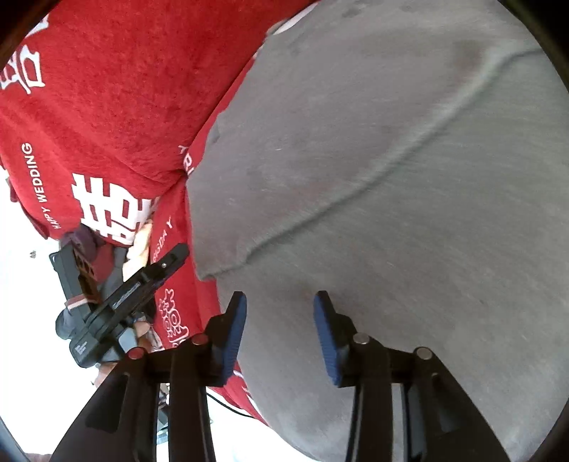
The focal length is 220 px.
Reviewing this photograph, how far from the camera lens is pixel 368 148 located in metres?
0.111

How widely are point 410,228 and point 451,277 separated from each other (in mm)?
35

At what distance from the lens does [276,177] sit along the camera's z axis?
0.565ft

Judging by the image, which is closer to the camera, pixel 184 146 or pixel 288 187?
pixel 288 187

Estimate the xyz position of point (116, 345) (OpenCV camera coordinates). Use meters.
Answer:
(-0.164, 0.104, 0.157)

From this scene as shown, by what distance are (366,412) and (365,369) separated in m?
0.018

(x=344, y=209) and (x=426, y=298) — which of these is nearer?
(x=426, y=298)

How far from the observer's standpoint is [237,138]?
0.710 ft

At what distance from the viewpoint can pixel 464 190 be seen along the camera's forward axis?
7.8 cm

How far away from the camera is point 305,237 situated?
6.03 inches

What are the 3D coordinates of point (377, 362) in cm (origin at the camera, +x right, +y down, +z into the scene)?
(3.5, 4.3, 6.4)

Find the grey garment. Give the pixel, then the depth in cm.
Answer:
[391,171], 10.6 cm

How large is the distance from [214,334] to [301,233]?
95 millimetres

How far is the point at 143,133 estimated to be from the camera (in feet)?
0.868

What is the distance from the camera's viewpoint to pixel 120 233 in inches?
23.10

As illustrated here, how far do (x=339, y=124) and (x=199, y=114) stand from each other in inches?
9.88

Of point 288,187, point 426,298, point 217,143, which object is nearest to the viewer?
point 426,298

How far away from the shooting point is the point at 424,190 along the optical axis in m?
0.094

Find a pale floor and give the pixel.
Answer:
(21, 284)
